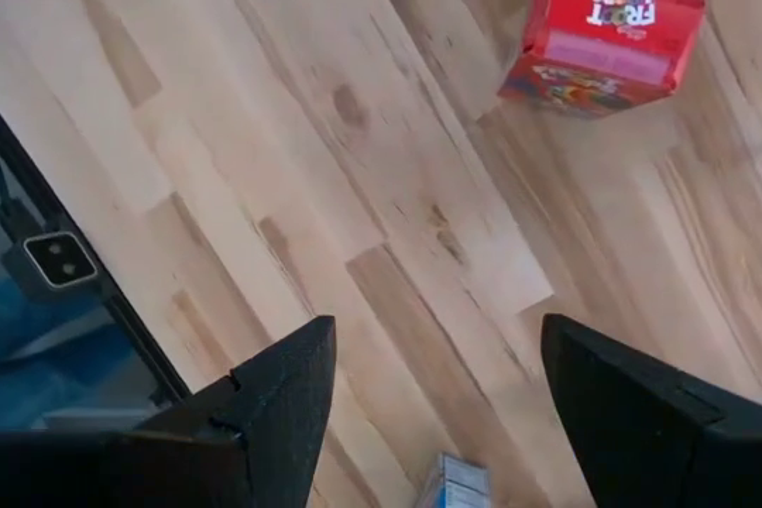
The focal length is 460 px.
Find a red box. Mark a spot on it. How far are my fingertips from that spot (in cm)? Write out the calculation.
Where the fingertips would meet: at (446, 332), depth: about 10.9 cm
Red box: at (603, 50), depth: about 20.4 cm
Ahead = object depth - fingertip depth = 20.4 - 10.9 = 9.5 cm
Right of the fingertips: about 8.0 cm
Down from the fingertips: about -11.1 cm
Total distance = sqrt(ahead^2 + right^2 + down^2) = sqrt(9.5^2 + 8.0^2 + (-11.1)^2) = 16.7 cm
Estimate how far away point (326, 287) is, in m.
0.373
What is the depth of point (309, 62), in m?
0.340
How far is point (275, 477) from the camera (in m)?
0.070
